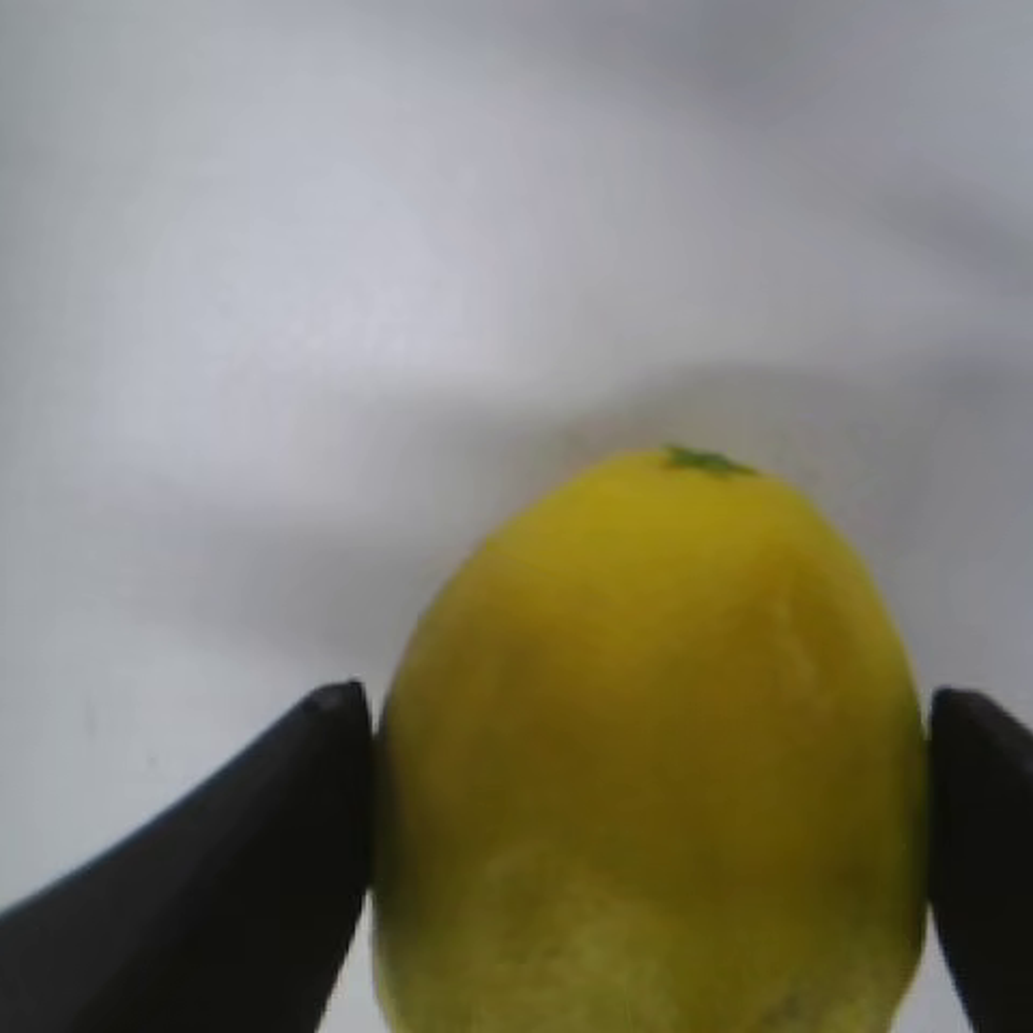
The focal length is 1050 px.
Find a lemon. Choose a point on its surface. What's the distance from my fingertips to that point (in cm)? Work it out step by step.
Where the fingertips would meet: at (650, 772), depth ≈ 12.0 cm
Lemon: at (651, 795), depth ≈ 9.1 cm
Forward = object depth − fingertip depth = 9.1 − 12.0 = -2.9 cm
Right of the fingertips ≈ 0.0 cm
Down from the fingertips ≈ -0.6 cm
Total distance = √(forward² + right² + down²) = √((-2.9)² + 0.0² + (-0.6)²) = 3.0 cm
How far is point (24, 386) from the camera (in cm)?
13.6
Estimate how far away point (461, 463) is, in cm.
14.0
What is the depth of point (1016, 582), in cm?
14.4
